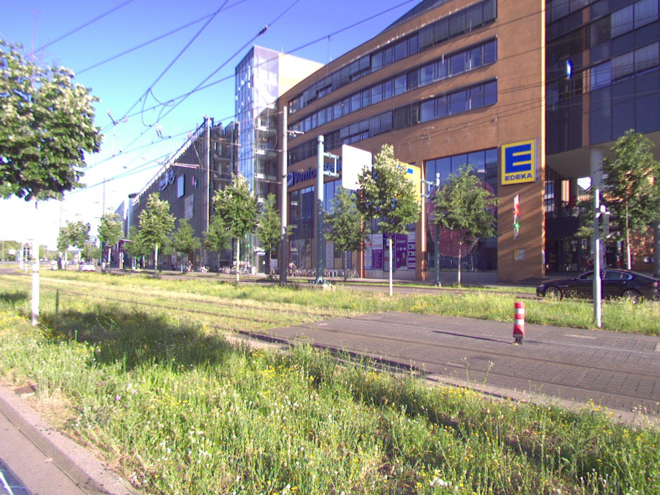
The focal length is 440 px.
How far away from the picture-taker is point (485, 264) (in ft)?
130

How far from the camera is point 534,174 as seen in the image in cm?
3135

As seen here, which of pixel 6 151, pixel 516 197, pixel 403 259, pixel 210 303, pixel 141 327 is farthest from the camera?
pixel 403 259

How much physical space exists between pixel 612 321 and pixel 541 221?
22.0m

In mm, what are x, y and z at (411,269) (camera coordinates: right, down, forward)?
(7393, 1949, 39377)

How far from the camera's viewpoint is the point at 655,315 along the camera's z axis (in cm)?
1169

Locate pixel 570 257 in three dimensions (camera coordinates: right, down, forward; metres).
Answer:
(19.29, 0.76, 34.53)

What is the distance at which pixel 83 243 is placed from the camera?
4960cm

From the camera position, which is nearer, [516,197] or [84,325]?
[84,325]

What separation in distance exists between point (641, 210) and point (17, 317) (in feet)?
85.2

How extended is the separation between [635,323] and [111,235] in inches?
1647

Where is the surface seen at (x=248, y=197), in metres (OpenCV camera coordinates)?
(-4.66, -2.77, 25.32)

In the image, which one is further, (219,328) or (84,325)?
(219,328)

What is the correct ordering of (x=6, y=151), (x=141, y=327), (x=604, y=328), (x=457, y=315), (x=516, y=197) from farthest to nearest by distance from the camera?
(x=516, y=197) > (x=457, y=315) > (x=604, y=328) > (x=141, y=327) > (x=6, y=151)

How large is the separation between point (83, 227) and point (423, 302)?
4647 centimetres

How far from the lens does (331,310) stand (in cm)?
1488

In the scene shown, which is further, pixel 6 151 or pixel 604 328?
pixel 604 328

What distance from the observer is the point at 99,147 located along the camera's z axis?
963cm

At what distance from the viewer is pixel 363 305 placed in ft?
50.9

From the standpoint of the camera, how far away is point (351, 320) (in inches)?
492

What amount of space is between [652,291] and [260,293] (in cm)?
1677

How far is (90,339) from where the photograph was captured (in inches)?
321

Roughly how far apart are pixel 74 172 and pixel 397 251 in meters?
34.0
